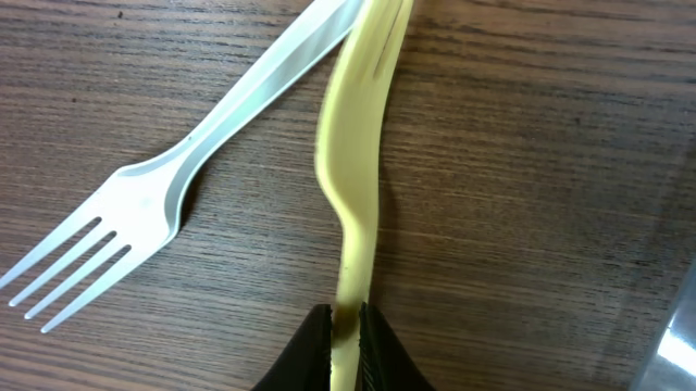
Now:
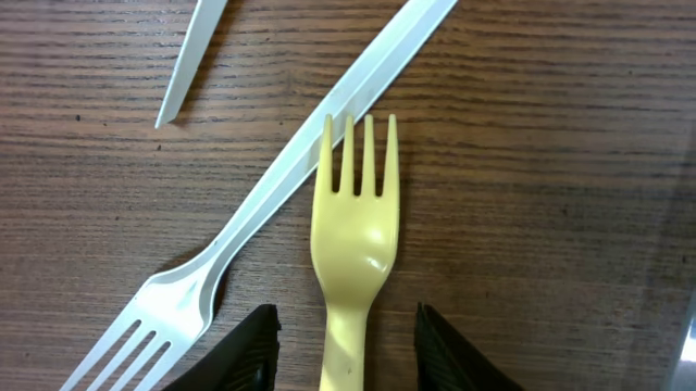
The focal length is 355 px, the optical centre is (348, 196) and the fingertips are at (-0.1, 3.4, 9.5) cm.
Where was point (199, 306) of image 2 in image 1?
[165, 209]
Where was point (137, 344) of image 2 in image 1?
[90, 246]
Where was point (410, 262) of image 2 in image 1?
[397, 170]
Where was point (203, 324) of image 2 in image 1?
[169, 229]
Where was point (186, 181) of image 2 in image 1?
[151, 59]
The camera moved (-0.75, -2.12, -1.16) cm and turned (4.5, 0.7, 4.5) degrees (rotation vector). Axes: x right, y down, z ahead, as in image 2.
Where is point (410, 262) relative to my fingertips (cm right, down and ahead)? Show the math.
Same point in image 1: (397, 170)
Lens distortion: small
Corrected for the turn = (397, 170) rotated by (-4.5, -0.7, -4.5) degrees = (391, 194)
Parallax in y = 194 - 262 = -68 px
Pixels from centre = 194 - 196 = -2 px
Depth = (focal length * move down - pixels from centre * move ahead) / parallax = (355 * (-2.12) - (-2) * (-1.16)) / (-68) = (-752.6 - 2.32) / (-68) = -754.92 / (-68) = 11.1 cm
Right of the camera = (x - centre x) * depth / focal length = (410 - 348) * 11.1 / 355 = 1.9 cm
Down from the camera = (y - centre y) * depth / focal length = (262 - 196) * 11.1 / 355 = 2.1 cm
From the fingertips = (right, down, depth) - fingertips = (1.9, 2.1, 11.1) - (-0.1, 3.4, 9.5) = (2.0, -1.3, 1.6) cm
If I closed now, would that point be between the fingertips? no
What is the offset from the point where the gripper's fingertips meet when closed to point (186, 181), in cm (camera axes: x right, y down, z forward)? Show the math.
Same point in image 1: (151, 59)
Lens distortion: small
Corrected for the turn = (151, 59) rotated by (-4.5, -0.7, -4.5) degrees = (141, 105)
Parallax in y = 105 - 181 = -76 px
Pixels from centre = 105 - 196 = -91 px
Depth = (focal length * move down - pixels from centre * move ahead) / parallax = (355 * (-2.12) - (-91) * (-1.16)) / (-76) = (-752.6 - 105.56) / (-76) = -858.16 / (-76) = 11.3 cm
Right of the camera = (x - centre x) * depth / focal length = (186 - 348) * 11.3 / 355 = -5.2 cm
Down from the camera = (y - centre y) * depth / focal length = (181 - 196) * 11.3 / 355 = -0.5 cm
From the fingertips = (right, down, depth) - fingertips = (-5.2, -0.5, 11.3) - (-0.1, 3.4, 9.5) = (-5.1, -3.9, 1.8) cm
If I closed now, would that point be between the fingertips? no
